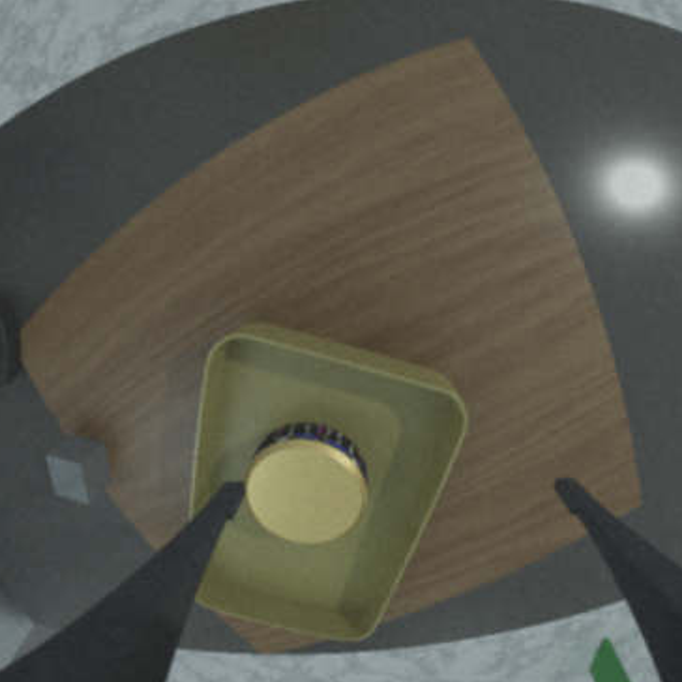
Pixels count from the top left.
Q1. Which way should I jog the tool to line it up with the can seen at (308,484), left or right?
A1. Left, judging by the image.

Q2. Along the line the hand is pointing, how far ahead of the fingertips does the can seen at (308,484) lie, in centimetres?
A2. Approximately 11.4 cm.

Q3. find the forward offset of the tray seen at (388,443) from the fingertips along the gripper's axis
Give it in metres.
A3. Looks like 0.150 m.

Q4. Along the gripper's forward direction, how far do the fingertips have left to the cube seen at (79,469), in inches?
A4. About 4.4 in.

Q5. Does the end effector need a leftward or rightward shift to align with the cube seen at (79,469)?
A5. left

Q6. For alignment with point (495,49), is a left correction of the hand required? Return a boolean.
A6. false

